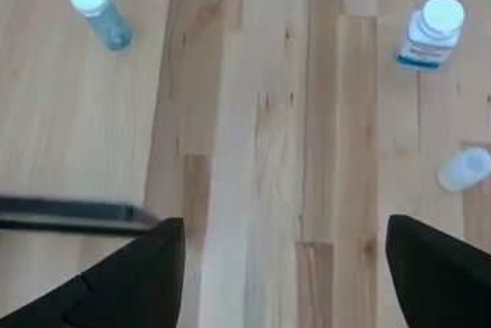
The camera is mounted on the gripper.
If you cropped inward from the left edge of this photo, which would be cut off first, the pale blue-capped bottle at pixel (91, 2) or the pale-capped medicine bottle at pixel (430, 41)?
the pale blue-capped bottle

Is it correct to say that the pale-capped medicine bottle at pixel (430, 41) sits nearer to the camera than the pale blue-capped bottle at pixel (91, 2)?
no

If the box drawn around the pale blue-capped bottle at pixel (91, 2) is expanded until it covers the pale-capped medicine bottle at pixel (430, 41) too, which vertical edge of the box stays where it was, the left or right one?
left

